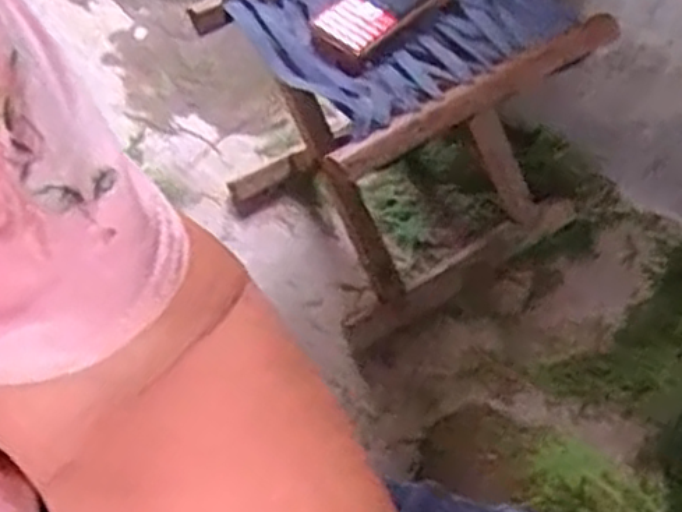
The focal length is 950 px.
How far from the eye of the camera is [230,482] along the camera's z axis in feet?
0.875

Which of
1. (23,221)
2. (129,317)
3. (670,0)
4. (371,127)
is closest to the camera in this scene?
(23,221)

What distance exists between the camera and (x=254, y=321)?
0.968 ft

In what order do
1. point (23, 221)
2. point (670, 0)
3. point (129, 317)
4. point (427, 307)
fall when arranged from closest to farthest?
point (23, 221)
point (129, 317)
point (670, 0)
point (427, 307)

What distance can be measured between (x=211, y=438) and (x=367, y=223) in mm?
548

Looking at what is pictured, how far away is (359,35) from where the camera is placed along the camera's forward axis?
727mm

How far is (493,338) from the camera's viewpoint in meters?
0.856

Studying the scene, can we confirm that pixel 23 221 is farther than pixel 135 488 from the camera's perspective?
No

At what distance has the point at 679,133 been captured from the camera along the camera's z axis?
854 mm

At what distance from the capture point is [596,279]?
900mm

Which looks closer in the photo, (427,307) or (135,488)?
(135,488)

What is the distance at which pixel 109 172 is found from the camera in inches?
10.23

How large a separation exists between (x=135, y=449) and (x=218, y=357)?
35 mm

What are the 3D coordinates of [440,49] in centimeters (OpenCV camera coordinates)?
(7.5, -15.7, 71.6)

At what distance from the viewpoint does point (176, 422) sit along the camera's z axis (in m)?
0.276

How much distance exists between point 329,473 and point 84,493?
73 mm

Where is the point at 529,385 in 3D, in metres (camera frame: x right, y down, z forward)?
(0.163, 0.112, 0.821)

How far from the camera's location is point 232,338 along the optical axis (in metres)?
0.289

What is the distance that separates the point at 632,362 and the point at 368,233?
257mm

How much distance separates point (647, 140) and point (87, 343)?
73.0cm

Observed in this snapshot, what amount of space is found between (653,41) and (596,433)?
0.339 metres

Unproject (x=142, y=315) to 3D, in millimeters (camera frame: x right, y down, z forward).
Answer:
(-56, 17, 270)

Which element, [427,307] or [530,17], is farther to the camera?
[427,307]
